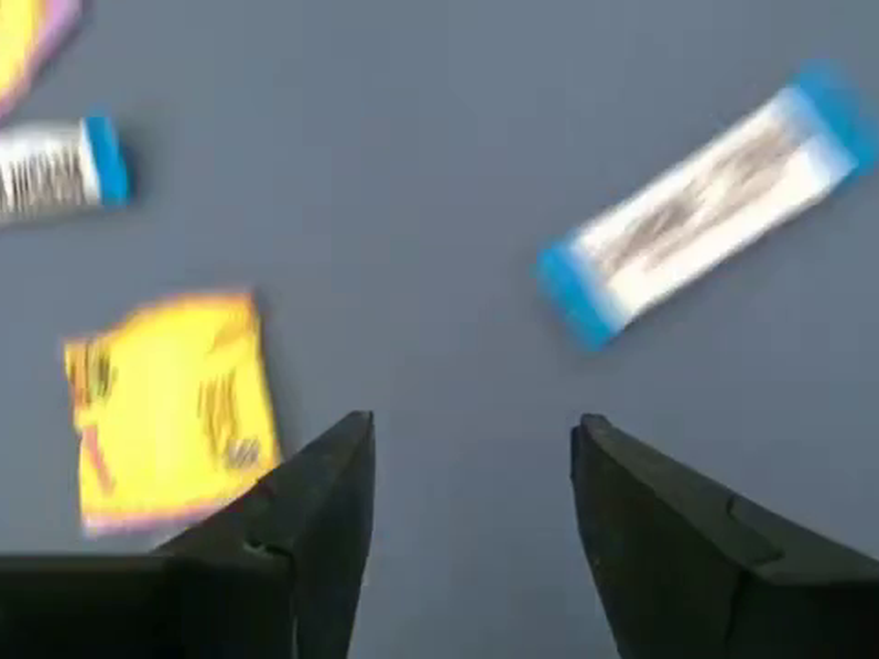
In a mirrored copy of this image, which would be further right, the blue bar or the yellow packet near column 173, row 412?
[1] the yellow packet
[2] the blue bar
1

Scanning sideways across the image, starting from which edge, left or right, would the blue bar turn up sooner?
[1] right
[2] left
1

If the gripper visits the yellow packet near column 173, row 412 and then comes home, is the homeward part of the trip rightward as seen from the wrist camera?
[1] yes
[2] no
1

